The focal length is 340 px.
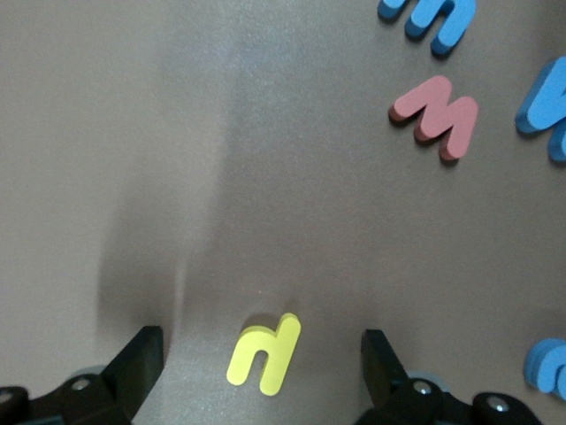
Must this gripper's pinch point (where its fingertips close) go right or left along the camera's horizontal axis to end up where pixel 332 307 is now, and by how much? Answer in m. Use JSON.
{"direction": "right", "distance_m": 0.031}

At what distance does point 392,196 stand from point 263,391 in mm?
99

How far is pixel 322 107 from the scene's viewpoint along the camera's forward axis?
0.146m

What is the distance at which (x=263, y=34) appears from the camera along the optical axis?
145mm

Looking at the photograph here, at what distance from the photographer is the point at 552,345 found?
0.482ft

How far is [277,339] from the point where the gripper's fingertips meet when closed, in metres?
0.026

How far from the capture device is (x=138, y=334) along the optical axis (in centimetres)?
13.8

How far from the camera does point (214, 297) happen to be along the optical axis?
14.6 centimetres

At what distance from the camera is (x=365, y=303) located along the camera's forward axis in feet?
0.488

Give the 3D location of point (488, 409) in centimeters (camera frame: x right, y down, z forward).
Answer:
(5.6, 5.3, 9.4)

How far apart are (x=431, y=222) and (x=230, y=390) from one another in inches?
4.48

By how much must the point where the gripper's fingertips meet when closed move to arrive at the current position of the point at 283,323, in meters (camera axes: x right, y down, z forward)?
(0.009, -0.018, -0.023)

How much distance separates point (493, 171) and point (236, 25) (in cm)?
12.8

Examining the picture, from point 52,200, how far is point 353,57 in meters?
0.141

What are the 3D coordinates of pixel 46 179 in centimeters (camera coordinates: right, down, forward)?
(-10.1, -1.6, 14.3)

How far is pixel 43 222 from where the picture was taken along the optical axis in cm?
14.3

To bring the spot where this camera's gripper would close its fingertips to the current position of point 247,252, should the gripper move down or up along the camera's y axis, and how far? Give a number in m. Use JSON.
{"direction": "up", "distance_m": 0.047}

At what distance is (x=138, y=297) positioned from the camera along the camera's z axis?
0.145 metres

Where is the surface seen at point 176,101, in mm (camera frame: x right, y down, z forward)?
(-46, -48, 144)

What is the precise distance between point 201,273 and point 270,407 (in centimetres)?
6.6

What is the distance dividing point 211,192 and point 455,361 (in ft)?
0.427

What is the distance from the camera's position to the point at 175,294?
0.146m
